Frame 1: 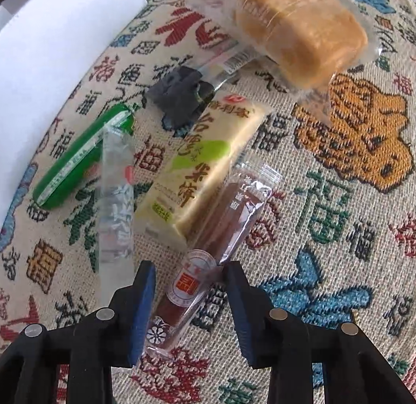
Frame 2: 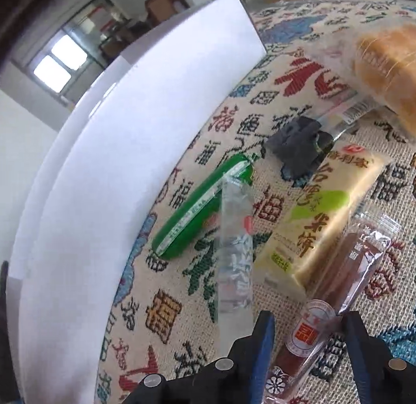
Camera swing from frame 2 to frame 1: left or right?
right

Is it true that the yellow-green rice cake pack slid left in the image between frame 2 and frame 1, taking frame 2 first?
yes

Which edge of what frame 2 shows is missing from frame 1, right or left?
left

